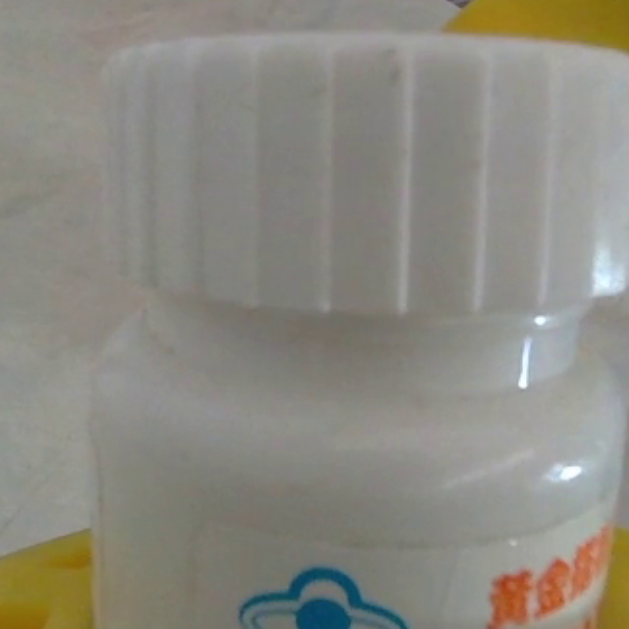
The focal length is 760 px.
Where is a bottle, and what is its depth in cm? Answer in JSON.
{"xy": [360, 480], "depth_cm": 5.1}
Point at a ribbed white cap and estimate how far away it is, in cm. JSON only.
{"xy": [378, 171], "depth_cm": 4.9}
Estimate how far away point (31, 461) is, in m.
0.330
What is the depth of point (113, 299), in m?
0.391
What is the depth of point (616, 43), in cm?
14.0
